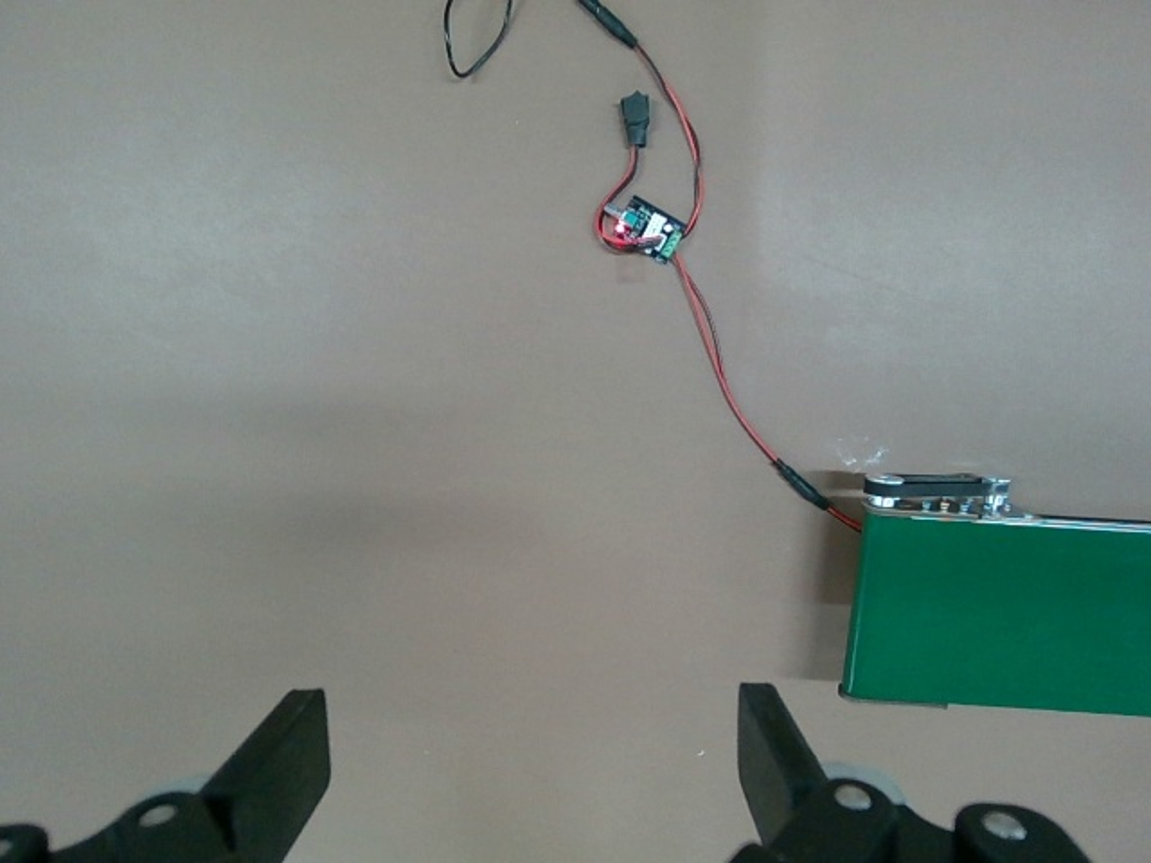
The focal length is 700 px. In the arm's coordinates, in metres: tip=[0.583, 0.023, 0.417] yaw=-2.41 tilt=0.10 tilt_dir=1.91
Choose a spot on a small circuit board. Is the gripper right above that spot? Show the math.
Small circuit board: at (641, 223)
Spot straight below the gripper: (587, 422)
Error right in the picture ~ 0.045 m
Error up in the picture ~ 0.158 m
Picture right, in the arm's axes = (cos(yaw), sin(yaw)) = (cos(-2.41), sin(-2.41)) = (-0.744, -0.668)
Picture up, in the arm's axes = (-sin(yaw), cos(yaw)) = (0.668, -0.744)
Move = error right * picture right + error up * picture up = 0.045 * (-0.744, -0.668) + 0.158 * (0.668, -0.744) = (0.072, -0.148) m
Goal = tip + move = (0.583, 0.023) + (0.072, -0.148) = (0.655, -0.125) m
Distance to move = sqrt(0.072**2 + (-0.148)**2) = 0.165 m
Lined up (within 0.02 m)? 0.165 >= 0.02, so no
